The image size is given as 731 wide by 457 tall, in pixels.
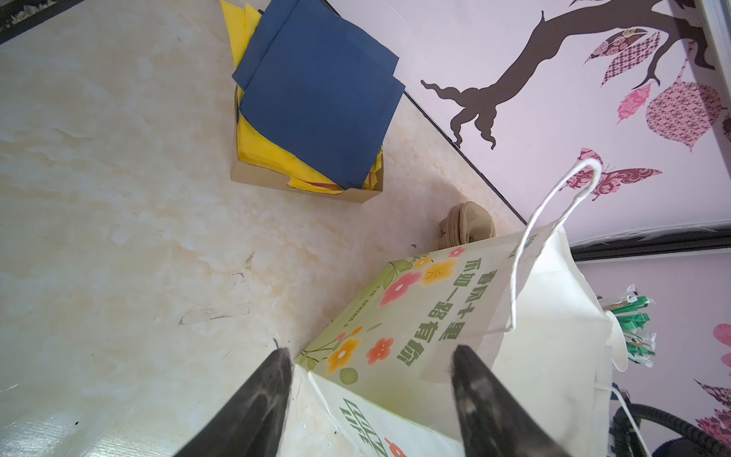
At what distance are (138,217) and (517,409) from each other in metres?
0.352

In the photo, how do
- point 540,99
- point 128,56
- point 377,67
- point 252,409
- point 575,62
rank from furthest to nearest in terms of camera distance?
point 540,99 → point 575,62 → point 377,67 → point 128,56 → point 252,409

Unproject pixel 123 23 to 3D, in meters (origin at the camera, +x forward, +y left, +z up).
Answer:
(0.299, 0.290, 0.213)

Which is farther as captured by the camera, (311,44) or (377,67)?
(377,67)

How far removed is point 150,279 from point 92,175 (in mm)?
112

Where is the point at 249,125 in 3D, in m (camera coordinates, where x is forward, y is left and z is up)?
(0.317, 0.150, 0.107)

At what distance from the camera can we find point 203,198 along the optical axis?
30.8cm

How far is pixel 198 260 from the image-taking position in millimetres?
291

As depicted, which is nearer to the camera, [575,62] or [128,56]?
[128,56]

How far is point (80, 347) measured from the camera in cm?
22.8

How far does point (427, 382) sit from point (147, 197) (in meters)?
0.324

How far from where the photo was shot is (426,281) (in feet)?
0.981

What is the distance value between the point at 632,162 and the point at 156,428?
36.84 inches

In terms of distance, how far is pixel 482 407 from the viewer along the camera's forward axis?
0.072m

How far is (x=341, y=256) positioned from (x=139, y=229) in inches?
9.53

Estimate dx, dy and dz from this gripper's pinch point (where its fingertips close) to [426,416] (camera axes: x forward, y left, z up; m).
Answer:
(0.056, -0.034, -0.058)

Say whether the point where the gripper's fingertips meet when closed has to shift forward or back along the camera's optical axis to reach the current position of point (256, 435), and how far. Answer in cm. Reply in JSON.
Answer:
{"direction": "back", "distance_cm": 2.2}

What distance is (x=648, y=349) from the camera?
20.08 inches

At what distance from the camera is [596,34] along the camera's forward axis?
437 millimetres

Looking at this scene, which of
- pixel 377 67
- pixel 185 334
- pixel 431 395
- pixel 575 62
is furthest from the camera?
pixel 575 62

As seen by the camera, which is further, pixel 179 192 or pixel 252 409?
pixel 179 192

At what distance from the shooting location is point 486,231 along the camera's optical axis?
521mm

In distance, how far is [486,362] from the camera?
154 mm

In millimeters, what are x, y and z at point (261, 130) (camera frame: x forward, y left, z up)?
(324, 137, 104)

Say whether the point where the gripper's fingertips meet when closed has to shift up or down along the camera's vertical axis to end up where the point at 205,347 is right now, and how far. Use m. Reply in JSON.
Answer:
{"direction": "down", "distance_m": 0.082}

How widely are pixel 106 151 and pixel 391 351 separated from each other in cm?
34.4

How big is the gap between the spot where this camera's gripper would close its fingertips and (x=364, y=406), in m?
0.142
